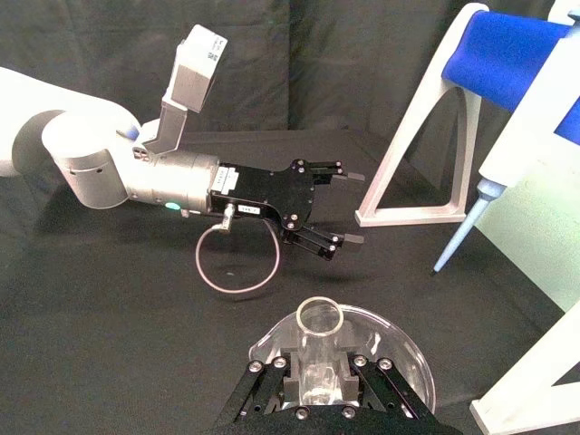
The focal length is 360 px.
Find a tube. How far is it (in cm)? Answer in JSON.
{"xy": [319, 314], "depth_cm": 15.0}
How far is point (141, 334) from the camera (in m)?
0.336
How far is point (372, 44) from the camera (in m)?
0.704
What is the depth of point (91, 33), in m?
0.616
